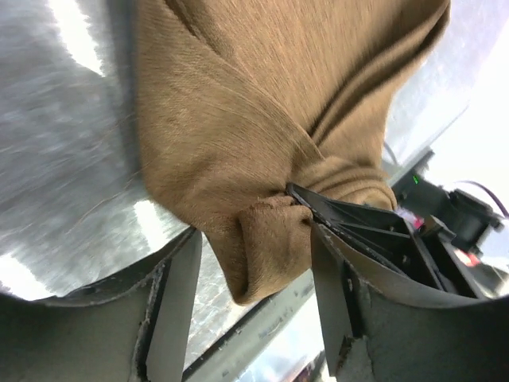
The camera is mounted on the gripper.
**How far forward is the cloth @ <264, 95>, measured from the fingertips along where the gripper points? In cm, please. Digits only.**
5.8

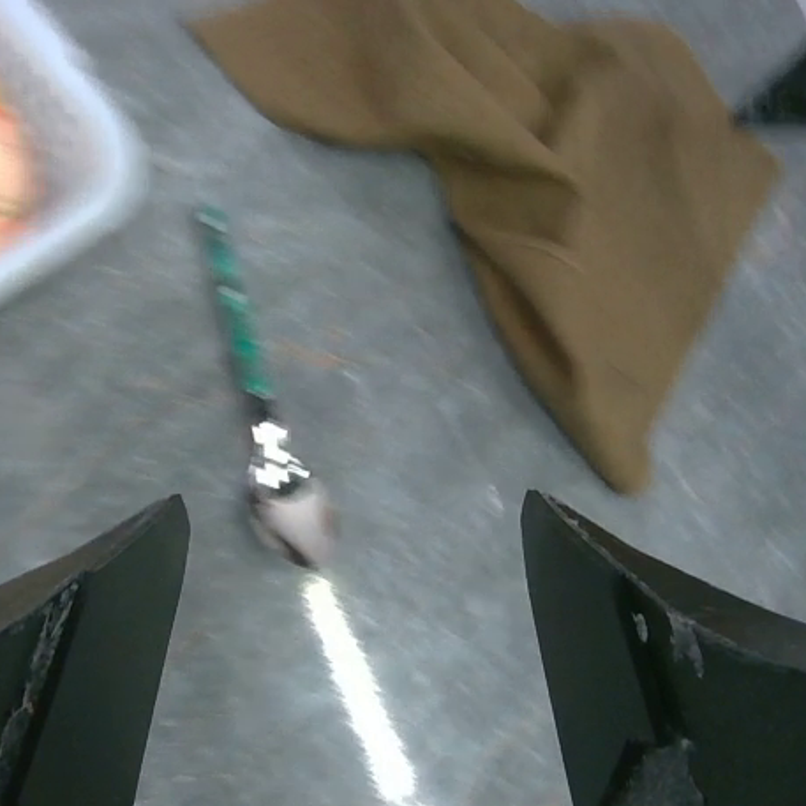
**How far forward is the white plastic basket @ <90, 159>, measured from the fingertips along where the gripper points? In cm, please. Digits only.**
18.2

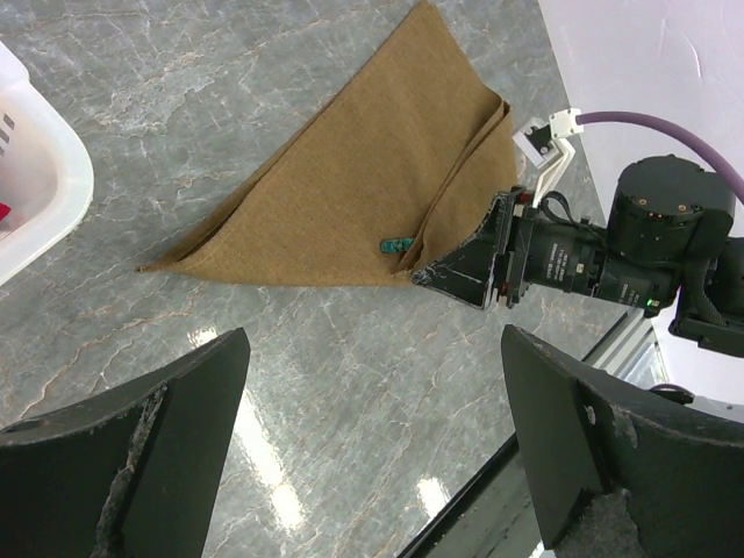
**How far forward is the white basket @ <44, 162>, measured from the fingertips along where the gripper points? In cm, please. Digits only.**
10.1

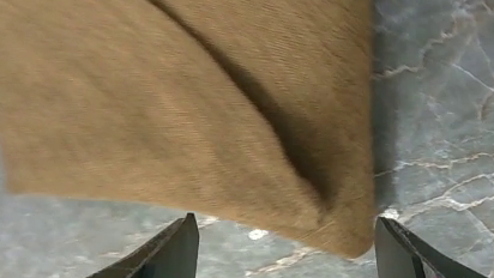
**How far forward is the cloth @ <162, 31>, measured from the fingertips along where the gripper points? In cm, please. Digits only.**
8.4

